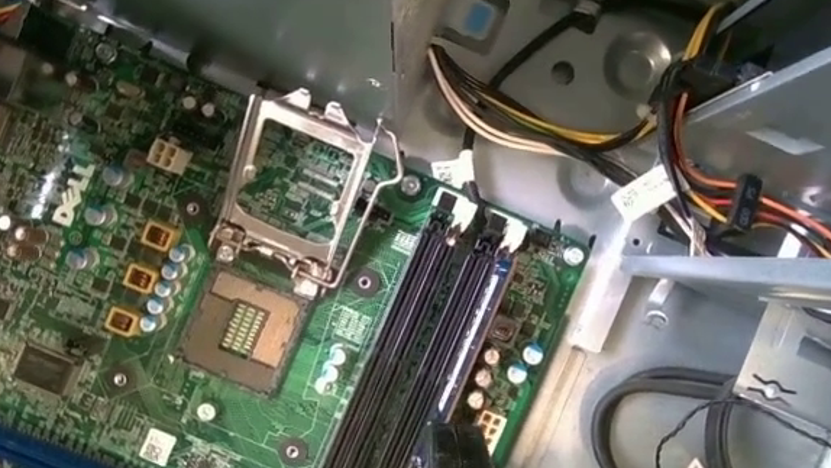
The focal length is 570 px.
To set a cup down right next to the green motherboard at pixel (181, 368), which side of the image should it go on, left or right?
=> left
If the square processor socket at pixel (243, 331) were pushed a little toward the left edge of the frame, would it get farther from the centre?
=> yes
